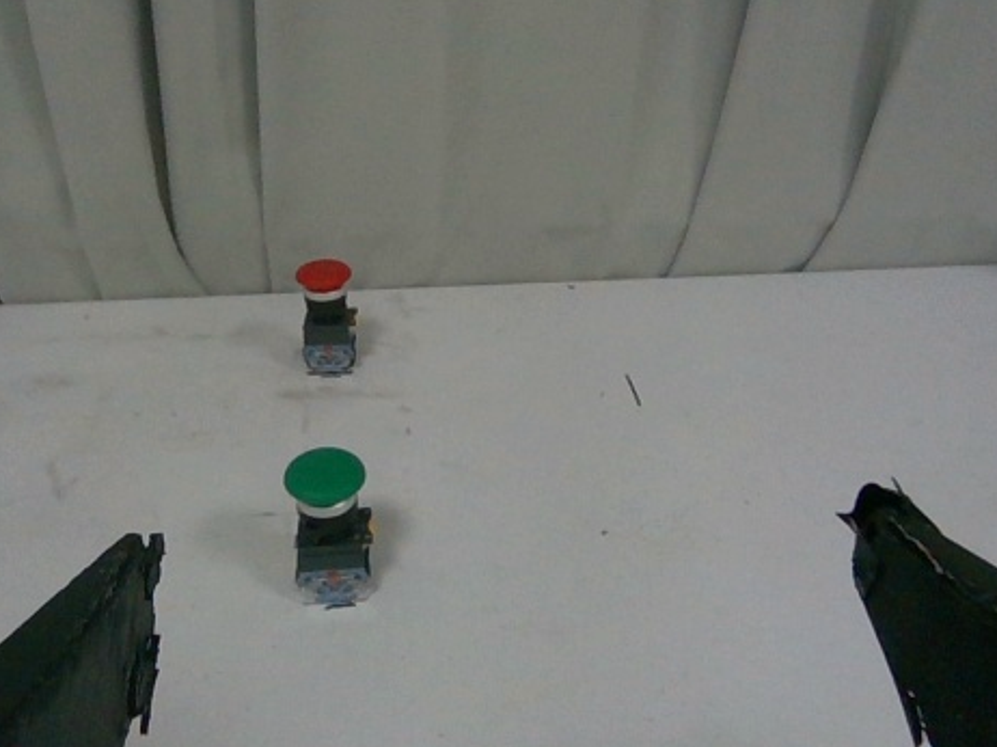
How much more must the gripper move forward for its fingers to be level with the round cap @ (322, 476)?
Close to 0.241 meters.

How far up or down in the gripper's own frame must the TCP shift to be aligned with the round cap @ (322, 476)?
The gripper should go 0.184 meters down.

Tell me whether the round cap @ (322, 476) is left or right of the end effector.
The round cap @ (322, 476)? left.

